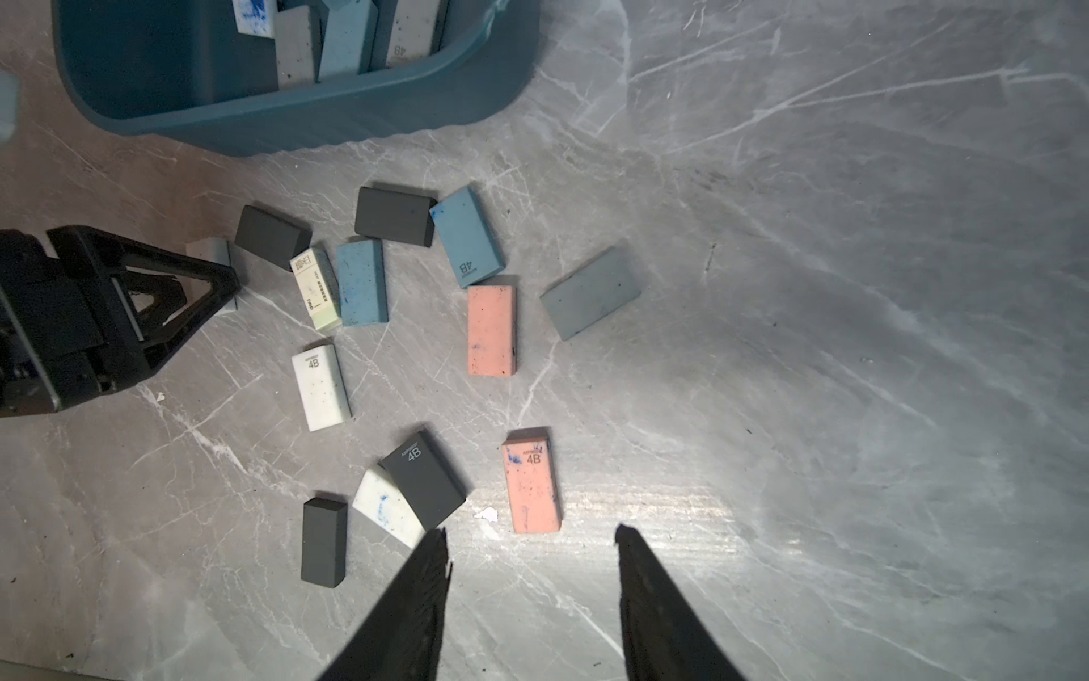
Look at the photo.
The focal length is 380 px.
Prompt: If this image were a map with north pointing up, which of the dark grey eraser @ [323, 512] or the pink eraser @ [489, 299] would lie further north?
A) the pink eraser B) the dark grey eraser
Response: A) the pink eraser

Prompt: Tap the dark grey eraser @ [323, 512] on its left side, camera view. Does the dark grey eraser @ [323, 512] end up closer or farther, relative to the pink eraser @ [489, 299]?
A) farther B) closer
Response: B) closer

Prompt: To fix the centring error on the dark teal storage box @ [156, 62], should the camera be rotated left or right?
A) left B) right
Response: A) left

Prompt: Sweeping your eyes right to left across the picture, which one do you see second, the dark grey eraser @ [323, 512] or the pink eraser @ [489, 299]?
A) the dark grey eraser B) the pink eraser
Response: A) the dark grey eraser

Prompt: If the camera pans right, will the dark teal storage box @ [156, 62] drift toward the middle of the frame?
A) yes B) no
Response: B) no

